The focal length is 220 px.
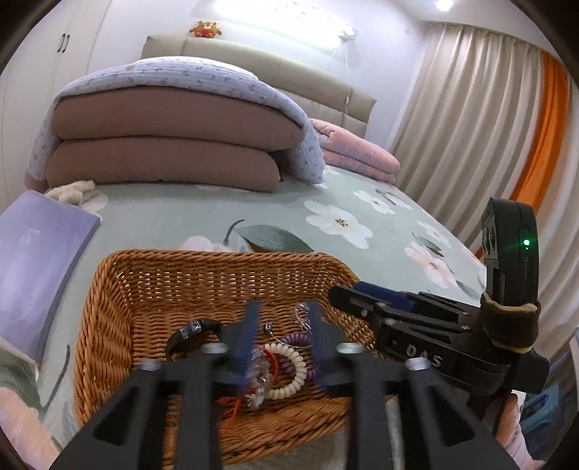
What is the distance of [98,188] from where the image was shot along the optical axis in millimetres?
339

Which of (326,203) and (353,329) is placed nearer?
(353,329)

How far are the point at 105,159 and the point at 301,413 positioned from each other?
0.52 m

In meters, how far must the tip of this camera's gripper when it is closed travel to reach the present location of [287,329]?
0.12

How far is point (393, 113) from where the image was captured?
1805mm

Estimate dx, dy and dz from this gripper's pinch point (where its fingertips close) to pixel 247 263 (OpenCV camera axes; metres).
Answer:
(-0.039, -0.018, 0.104)

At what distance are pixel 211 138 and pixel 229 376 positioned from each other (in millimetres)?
486

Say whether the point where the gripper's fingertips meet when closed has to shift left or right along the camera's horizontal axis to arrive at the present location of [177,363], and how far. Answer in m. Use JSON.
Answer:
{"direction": "left", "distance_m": 0.038}

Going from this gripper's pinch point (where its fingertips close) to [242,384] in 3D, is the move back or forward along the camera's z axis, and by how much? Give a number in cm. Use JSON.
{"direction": "back", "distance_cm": 6.6}

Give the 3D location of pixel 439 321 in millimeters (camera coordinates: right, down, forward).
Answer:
(92, 44, 104)

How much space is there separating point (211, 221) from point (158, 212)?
101 mm

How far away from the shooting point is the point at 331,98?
4.656 feet

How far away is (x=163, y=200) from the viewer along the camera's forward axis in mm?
381

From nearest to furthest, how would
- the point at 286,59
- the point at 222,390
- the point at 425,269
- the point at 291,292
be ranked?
the point at 222,390 < the point at 291,292 < the point at 425,269 < the point at 286,59

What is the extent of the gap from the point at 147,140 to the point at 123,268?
0.33 metres

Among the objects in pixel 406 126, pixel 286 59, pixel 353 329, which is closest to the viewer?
pixel 353 329

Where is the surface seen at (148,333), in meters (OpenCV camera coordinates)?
(-0.132, 0.084, 0.175)

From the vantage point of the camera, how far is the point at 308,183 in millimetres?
729

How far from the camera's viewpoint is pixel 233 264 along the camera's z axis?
0.23 m

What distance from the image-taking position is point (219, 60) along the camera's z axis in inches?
39.33

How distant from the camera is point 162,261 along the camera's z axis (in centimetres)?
19.4

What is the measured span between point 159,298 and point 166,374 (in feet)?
0.56

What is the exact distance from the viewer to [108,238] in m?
0.26

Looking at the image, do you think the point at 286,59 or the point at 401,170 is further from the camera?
the point at 401,170

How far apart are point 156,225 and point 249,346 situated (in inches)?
12.55

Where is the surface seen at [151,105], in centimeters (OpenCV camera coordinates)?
(-26.5, -28.3, 31.8)
